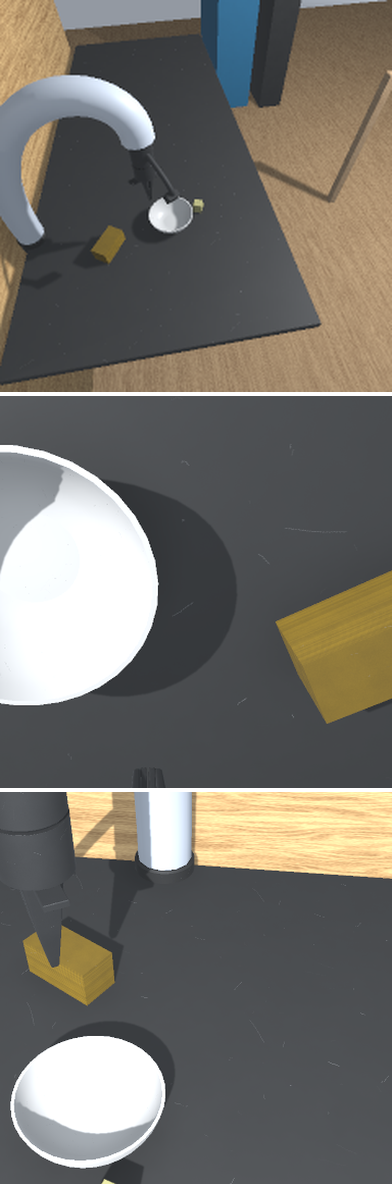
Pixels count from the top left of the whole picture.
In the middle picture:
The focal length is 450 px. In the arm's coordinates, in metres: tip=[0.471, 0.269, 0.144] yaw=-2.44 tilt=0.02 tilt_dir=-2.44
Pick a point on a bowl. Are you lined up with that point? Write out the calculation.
Bowl: at (11, 575)
Spot straight below the gripper: (134, 576)
Gap right in the picture ~ -0.073 m
Gap up in the picture ~ -0.009 m
Picture right, in the arm's axes = (cos(yaw), sin(yaw)) = (cos(-2.44), sin(-2.44)) = (-0.764, -0.645)
Picture up, in the arm's axes = (-sin(yaw), cos(yaw)) = (0.645, -0.764)
Move = gap right * picture right + gap up * picture up = -0.073 * (-0.764, -0.645) + (-0.009) * (0.645, -0.764) = (0.050, 0.054) m
Target = tip + move = (0.471, 0.269) + (0.050, 0.054) = (0.521, 0.323) m
Distance to move = sqrt(0.050**2 + 0.054**2) = 0.074 m
Lined up (within 0.02 m)? 0.074 >= 0.02, so no
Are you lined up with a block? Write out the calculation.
Block: at (384, 638)
Spot straight below the gripper: (134, 576)
Gap right in the picture ~ 0.137 m
Gap up in the picture ~ -0.028 m
Picture right, in the arm's axes = (cos(yaw), sin(yaw)) = (cos(-2.44), sin(-2.44)) = (-0.764, -0.645)
Picture up, in the arm's axes = (-sin(yaw), cos(yaw)) = (0.645, -0.764)
Move = gap right * picture right + gap up * picture up = 0.137 * (-0.764, -0.645) + (-0.028) * (0.645, -0.764) = (-0.123, -0.067) m
Target = tip + move = (0.471, 0.269) + (-0.123, -0.067) = (0.348, 0.202) m
Distance to move = sqrt((-0.123)**2 + (-0.067)**2) = 0.140 m
Lined up (within 0.02 m)? 0.140 >= 0.02, so no
